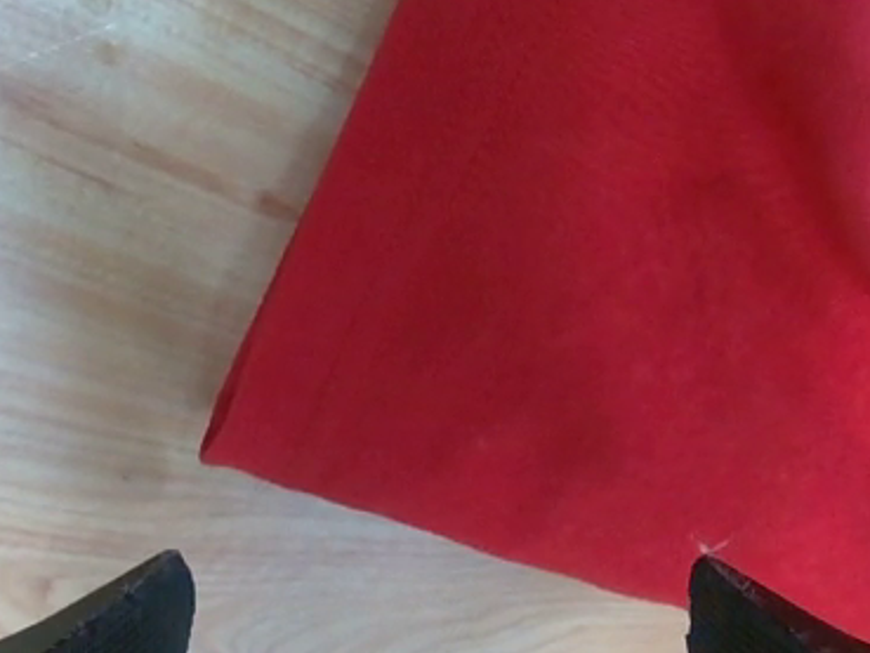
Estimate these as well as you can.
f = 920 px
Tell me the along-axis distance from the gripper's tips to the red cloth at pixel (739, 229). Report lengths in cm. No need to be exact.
6

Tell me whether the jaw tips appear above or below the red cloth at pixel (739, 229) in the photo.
below

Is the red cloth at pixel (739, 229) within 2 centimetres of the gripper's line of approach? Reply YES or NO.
NO

